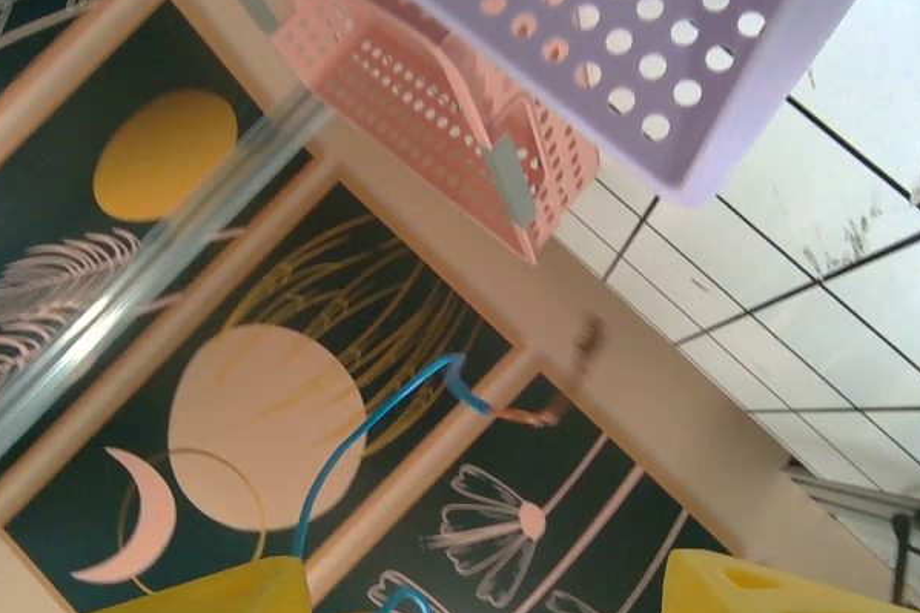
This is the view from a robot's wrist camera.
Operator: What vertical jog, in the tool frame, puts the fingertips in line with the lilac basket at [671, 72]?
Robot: 68 millimetres up
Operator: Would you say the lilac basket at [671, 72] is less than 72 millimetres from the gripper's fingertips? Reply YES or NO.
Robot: NO
